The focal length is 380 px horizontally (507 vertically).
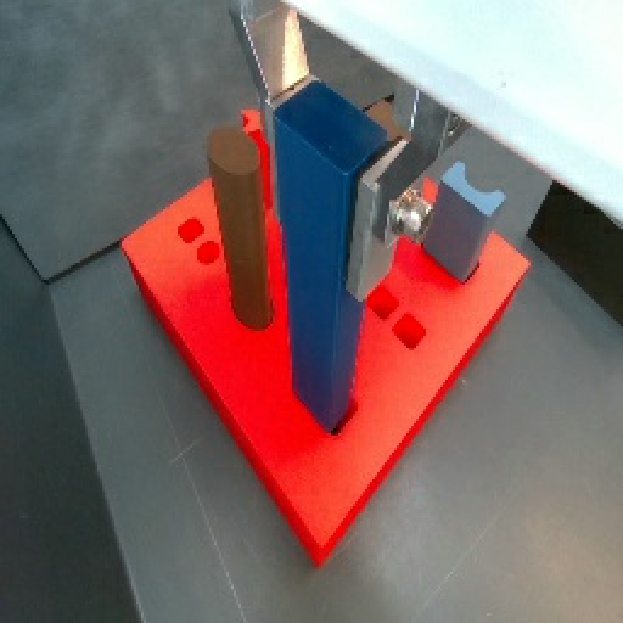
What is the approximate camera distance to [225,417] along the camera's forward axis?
0.26 metres

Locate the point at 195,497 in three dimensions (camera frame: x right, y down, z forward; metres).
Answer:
(-0.074, 0.095, 0.260)

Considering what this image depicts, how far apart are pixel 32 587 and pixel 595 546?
12.93 inches

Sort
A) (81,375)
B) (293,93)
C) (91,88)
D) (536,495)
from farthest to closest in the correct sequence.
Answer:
(91,88) > (81,375) > (536,495) > (293,93)

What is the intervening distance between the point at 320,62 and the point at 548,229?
27.2 cm

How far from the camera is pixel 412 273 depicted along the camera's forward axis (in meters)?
0.29

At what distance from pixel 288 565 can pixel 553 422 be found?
215 mm

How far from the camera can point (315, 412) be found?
23.1 centimetres

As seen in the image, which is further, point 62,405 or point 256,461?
point 62,405

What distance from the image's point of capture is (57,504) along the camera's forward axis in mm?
217

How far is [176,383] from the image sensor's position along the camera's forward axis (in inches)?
11.75

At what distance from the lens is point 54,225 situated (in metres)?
0.34

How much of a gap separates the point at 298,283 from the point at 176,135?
26.4 centimetres

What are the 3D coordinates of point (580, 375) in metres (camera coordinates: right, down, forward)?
(0.225, 0.038, 0.308)

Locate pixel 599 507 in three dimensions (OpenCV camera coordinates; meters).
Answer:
(0.205, 0.100, 0.261)

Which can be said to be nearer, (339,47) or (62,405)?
(62,405)

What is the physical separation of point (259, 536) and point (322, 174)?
196mm

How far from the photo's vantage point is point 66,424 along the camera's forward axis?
0.861ft

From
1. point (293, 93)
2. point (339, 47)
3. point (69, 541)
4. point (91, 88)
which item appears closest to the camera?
point (293, 93)

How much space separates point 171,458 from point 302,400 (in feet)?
0.35

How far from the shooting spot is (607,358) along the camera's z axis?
0.32 metres

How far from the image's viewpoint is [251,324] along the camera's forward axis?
0.26 m

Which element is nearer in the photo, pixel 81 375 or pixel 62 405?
pixel 62 405
